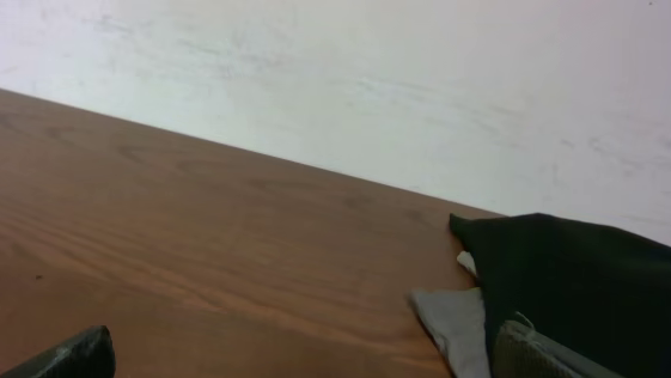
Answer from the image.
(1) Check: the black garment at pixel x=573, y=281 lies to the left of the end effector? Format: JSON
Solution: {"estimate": false}
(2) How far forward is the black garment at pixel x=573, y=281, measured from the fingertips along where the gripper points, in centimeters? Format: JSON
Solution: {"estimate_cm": 24.9}
